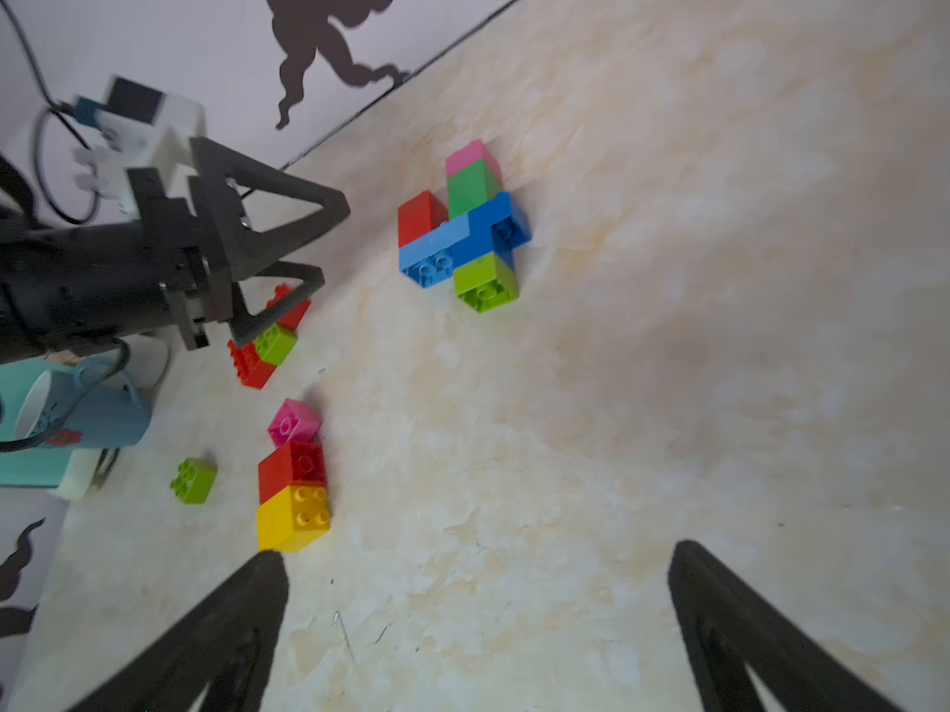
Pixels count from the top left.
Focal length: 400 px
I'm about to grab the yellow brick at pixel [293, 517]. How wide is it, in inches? About 2.1 in.
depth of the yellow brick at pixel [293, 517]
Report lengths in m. About 0.284 m.
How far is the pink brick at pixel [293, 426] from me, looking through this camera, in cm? About 33.5 cm.
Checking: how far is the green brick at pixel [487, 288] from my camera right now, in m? About 0.270 m.
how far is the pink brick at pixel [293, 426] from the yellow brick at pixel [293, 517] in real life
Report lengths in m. About 0.076 m.
